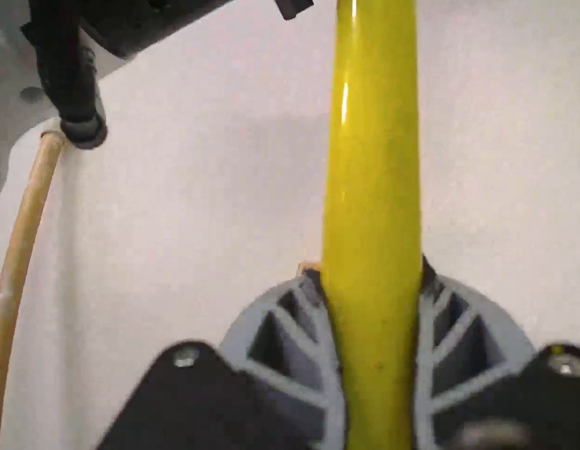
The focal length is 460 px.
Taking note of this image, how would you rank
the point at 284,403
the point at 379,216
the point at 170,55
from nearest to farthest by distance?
the point at 284,403 → the point at 379,216 → the point at 170,55

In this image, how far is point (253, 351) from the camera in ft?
0.305

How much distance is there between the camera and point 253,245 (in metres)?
0.457

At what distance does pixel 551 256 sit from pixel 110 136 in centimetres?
49.8

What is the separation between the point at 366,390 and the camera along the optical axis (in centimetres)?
10.6

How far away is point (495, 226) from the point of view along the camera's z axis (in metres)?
0.380

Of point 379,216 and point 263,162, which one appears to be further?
point 263,162

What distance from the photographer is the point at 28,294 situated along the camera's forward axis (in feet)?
1.760

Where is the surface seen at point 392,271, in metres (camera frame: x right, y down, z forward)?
(0.023, 0.011, 0.107)

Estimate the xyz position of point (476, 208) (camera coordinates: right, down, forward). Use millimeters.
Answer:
(164, -11, 390)

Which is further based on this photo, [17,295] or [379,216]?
[17,295]

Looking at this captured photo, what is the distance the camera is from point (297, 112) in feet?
1.577

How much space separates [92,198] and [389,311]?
503 millimetres

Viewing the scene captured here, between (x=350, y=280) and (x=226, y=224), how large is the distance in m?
0.373

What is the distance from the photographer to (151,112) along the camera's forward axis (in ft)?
1.798

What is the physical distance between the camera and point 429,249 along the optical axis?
39.7 centimetres

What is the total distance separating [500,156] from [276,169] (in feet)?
0.728

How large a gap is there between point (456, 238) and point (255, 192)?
0.664ft

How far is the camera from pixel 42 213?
56.3 centimetres

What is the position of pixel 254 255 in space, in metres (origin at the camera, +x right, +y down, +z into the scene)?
(-0.035, 0.030, 0.453)

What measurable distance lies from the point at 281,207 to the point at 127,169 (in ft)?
0.647

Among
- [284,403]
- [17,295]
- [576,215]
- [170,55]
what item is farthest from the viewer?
[170,55]

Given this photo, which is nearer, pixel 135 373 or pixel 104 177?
pixel 135 373
